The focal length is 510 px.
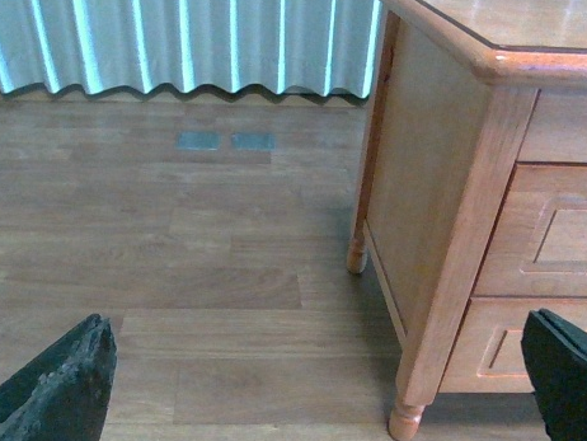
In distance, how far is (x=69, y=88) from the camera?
183.8 centimetres

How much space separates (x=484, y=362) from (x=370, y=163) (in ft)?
1.26

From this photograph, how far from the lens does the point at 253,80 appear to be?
1.87 meters

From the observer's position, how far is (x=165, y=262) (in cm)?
98.7

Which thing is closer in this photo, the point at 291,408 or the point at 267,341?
the point at 291,408

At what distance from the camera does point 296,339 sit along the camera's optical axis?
82.3 centimetres

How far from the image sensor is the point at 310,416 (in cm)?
69.4

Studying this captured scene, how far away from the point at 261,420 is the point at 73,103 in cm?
144.5

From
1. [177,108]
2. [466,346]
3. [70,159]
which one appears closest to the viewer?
[466,346]

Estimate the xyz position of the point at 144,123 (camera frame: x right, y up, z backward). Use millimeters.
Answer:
(-478, 309, -1603)

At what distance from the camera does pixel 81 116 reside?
5.388 feet

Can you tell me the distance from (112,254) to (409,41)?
0.69m

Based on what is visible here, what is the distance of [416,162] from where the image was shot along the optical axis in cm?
60.4

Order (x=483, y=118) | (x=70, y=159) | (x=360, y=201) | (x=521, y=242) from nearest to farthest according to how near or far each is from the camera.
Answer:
(x=483, y=118) < (x=521, y=242) < (x=360, y=201) < (x=70, y=159)

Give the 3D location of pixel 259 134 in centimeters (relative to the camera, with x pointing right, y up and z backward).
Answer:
(-10.6, 26.7, -157.7)

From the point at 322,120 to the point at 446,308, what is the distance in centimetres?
126.2

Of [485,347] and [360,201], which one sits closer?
[485,347]

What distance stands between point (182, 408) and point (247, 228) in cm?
48.7

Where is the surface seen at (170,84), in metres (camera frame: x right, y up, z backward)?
(-0.454, 0.502, -1.860)

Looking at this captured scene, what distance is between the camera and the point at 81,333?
0.280 ft

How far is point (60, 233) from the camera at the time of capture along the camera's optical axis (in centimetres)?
105.5

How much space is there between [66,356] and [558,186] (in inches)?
18.15

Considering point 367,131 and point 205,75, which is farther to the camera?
point 205,75
